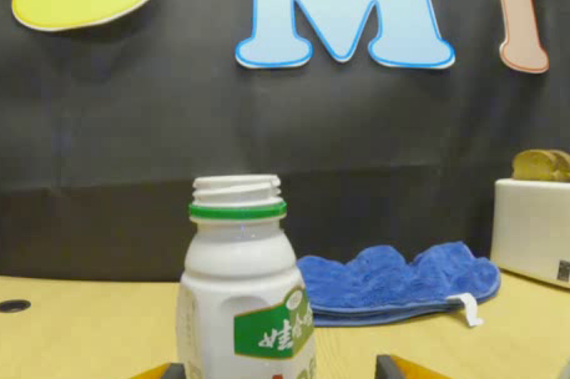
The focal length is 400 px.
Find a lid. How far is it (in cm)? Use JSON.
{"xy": [235, 197], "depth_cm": 15.8}
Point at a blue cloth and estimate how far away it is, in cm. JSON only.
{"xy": [373, 291], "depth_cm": 45.7}
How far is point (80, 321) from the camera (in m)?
0.453
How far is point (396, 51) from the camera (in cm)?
57.5
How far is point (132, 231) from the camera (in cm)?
59.5
